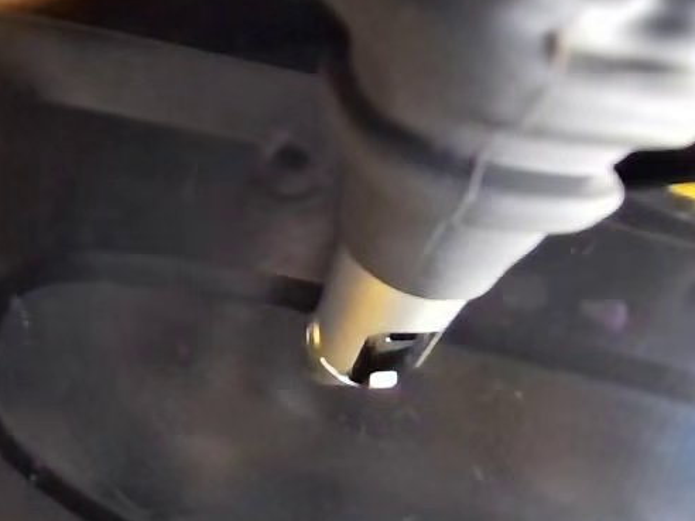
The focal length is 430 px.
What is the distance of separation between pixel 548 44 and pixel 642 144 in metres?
0.033

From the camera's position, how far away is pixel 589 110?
2.36 inches

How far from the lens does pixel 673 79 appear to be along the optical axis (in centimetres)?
5.6

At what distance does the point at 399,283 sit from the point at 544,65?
5.5 centimetres

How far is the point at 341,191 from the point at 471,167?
2.4 centimetres

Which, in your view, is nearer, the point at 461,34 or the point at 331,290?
the point at 461,34

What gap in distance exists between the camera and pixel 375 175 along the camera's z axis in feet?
0.244

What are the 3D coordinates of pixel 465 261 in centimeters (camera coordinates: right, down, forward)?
(2.4, 0.0, 8.6)

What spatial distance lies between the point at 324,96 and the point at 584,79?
42 millimetres

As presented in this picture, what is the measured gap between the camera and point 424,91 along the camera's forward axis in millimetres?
71

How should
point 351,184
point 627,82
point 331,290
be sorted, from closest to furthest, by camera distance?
point 627,82, point 351,184, point 331,290

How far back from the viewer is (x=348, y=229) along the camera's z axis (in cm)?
8.6

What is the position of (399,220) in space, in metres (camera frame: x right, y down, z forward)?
(0.010, -0.008, 0.080)

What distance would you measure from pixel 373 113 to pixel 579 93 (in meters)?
0.031

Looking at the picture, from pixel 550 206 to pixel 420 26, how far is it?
0.152 feet

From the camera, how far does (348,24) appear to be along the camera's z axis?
0.226 ft

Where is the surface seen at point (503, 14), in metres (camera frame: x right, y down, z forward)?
(0.032, -0.051, 0.086)

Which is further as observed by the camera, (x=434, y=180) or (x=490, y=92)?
(x=490, y=92)

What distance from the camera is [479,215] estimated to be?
0.074 m

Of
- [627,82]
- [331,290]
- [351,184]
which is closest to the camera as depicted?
[627,82]

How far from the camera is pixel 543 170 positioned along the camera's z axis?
0.069 m

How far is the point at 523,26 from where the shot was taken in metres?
0.087

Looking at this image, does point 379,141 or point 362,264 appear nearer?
point 379,141
